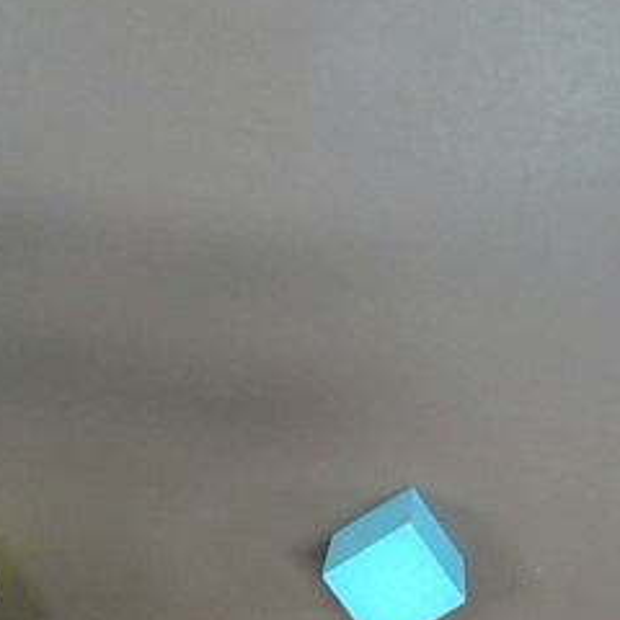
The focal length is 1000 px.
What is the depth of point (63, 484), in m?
0.632
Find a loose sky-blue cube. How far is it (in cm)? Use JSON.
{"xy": [396, 569], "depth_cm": 57.1}
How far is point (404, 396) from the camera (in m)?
0.616
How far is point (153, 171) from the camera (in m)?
0.600
